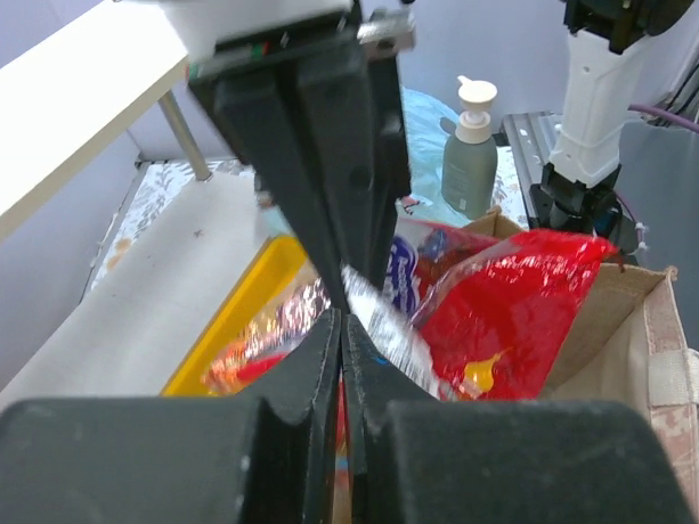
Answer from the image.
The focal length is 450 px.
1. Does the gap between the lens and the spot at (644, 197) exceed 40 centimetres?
yep
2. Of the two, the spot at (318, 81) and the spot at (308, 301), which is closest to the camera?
the spot at (318, 81)
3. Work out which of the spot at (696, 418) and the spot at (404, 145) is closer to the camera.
the spot at (404, 145)
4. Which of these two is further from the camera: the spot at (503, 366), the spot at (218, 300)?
the spot at (218, 300)
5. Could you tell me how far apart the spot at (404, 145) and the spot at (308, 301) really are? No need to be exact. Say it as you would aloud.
eight centimetres
